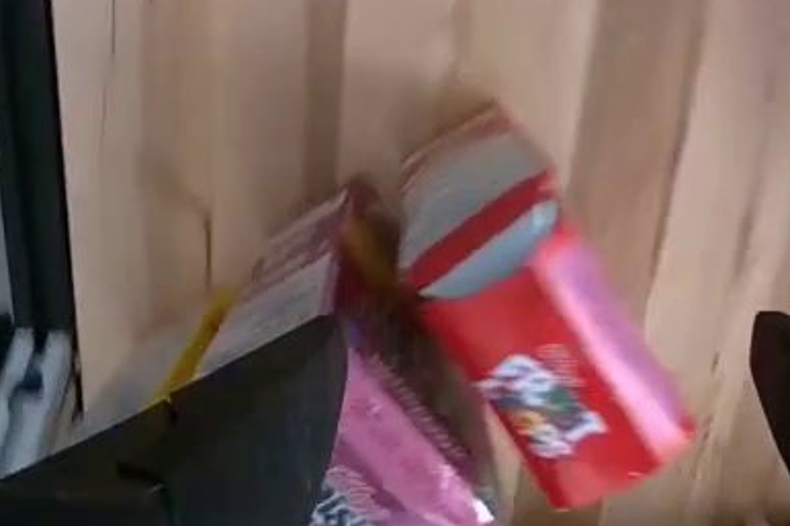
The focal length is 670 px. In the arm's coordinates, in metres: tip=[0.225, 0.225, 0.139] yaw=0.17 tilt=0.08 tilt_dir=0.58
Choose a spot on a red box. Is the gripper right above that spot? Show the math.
Red box: at (533, 338)
Going straight down, the gripper lands at: (538, 275)
Error right in the image ≈ 0.000 m
Error up in the image ≈ -0.014 m
Image right, in the arm's axes = (cos(yaw), sin(yaw)) = (cos(0.17), sin(0.17)) = (0.986, 0.169)
Image up, in the arm's axes = (-sin(yaw), cos(yaw)) = (-0.169, 0.986)
Move = error right × image right + error up × image up = 0.000 × (0.986, 0.169) + (-0.014) × (-0.169, 0.986) = (0.002, -0.014) m
Target = tip + move = (0.225, 0.225) + (0.002, -0.014) = (0.227, 0.211) m
Distance to move = √(0.002² + (-0.014)²) = 0.014 m
Lined up (within 0.02 m)? 0.014 < 0.02, so yes
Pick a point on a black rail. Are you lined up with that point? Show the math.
Black rail: at (21, 123)
Going straight down, the gripper lands at: (538, 275)
Error right in the image ≈ -0.165 m
Error up in the image ≈ 0.011 m
Image right, in the arm's axes = (cos(yaw), sin(yaw)) = (cos(0.17), sin(0.17)) = (0.986, 0.169)
Image up, in the arm's axes = (-sin(yaw), cos(yaw)) = (-0.169, 0.986)
Move = error right × image right + error up × image up = -0.165 × (0.986, 0.169) + 0.011 × (-0.169, 0.986) = (-0.165, -0.017) m
Target = tip + move = (0.225, 0.225) + (-0.165, -0.017) = (0.060, 0.208) m
Distance to move = √((-0.165)² + (-0.017)²) = 0.166 m
Lined up (within 0.02 m)? 0.166 ≥ 0.02, so no
